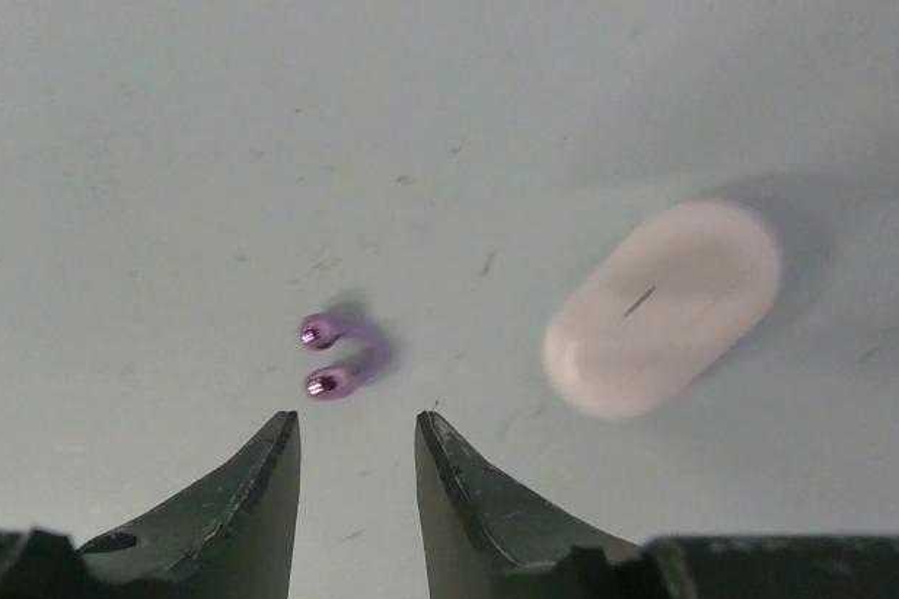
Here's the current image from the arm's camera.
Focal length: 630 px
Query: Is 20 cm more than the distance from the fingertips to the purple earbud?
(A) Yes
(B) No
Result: (A) Yes
